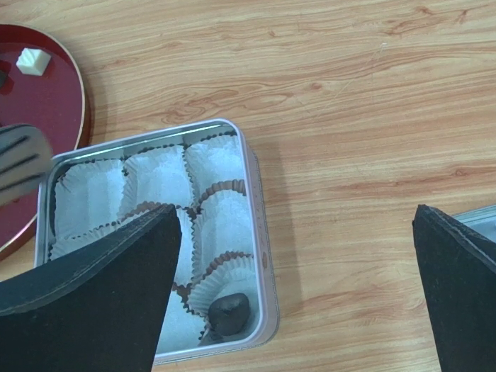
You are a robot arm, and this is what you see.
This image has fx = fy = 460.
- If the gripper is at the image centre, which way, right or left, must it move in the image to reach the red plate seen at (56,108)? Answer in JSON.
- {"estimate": "left"}
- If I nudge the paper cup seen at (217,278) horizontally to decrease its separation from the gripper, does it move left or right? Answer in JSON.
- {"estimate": "right"}
